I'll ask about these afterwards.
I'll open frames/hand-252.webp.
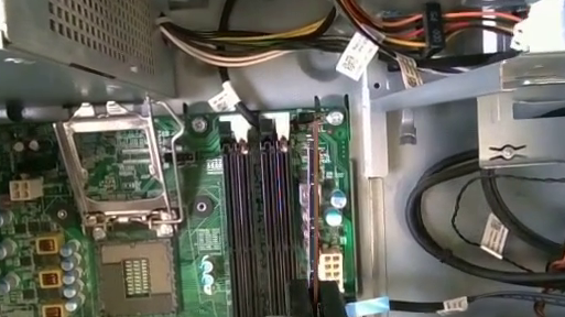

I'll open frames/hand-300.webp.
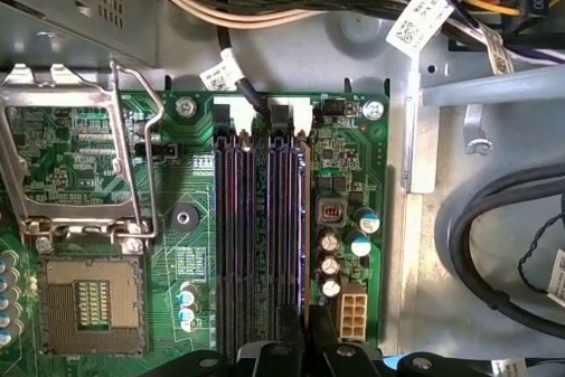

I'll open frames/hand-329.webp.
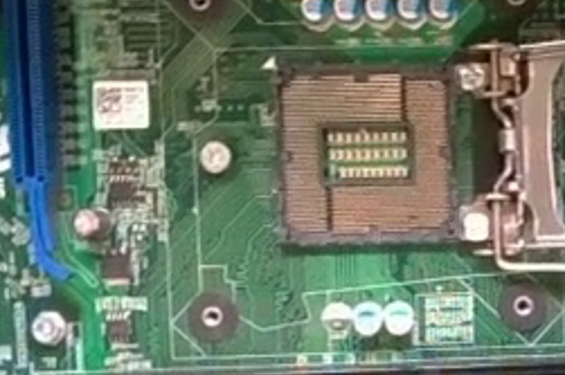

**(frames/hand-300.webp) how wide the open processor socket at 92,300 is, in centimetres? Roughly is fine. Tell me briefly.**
The open processor socket at 92,300: about 4cm.

